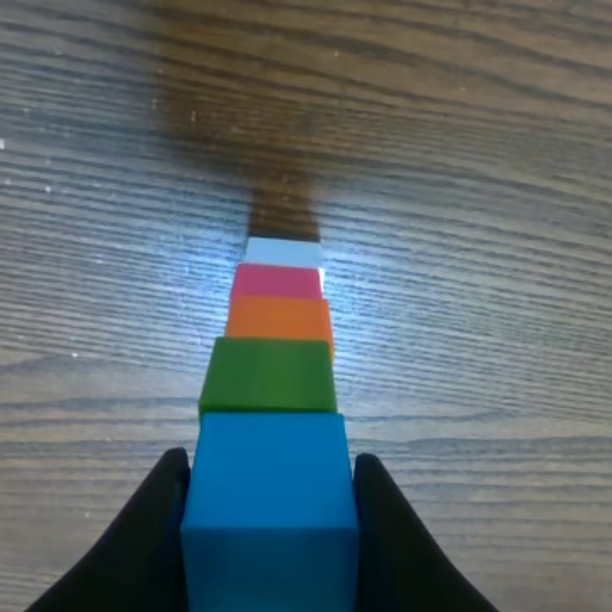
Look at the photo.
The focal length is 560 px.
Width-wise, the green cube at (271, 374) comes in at 2.4 centimetres.
